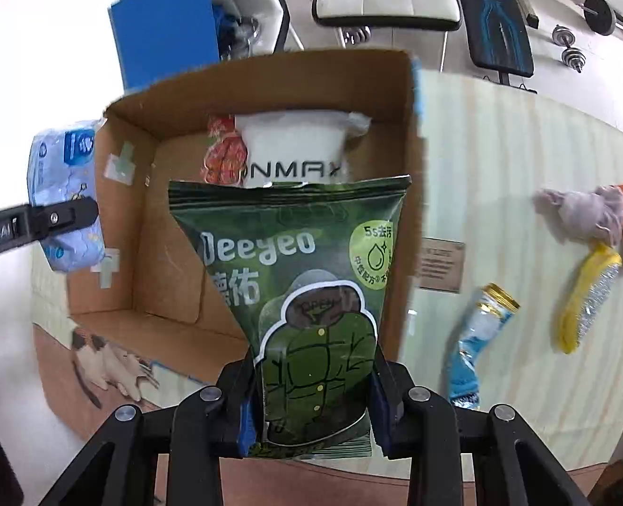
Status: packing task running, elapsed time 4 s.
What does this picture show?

It shows robot grippers handling packaged goods around an open cardboard box on a table.

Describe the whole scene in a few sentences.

A black gripper holds a green package above a table with a striped cover, in front of an open cardboard box. A white package with red on it is in the box, another gripper holds a blue and white package on the left, and a few small wrapped items lie on the right. Dumbbells and a bench are on the floor in the background.

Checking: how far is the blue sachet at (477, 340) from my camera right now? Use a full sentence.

The blue sachet at (477, 340) is at a depth of 23.0cm.

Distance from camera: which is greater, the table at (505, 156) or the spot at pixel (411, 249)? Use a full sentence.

Between the spot at pixel (411, 249) and the table at (505, 156), the one that lies farther from the camera is the table at (505, 156).

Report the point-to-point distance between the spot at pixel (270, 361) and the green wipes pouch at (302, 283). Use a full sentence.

The Euclidean distance from the spot at pixel (270, 361) to the green wipes pouch at (302, 283) measures 2.6cm.

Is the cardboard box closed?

No, it's open.

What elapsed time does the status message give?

The elapsed time is 4 s.

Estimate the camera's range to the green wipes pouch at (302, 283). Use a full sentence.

In camera coordinates, the green wipes pouch at (302, 283) has a depth of 7.9cm.

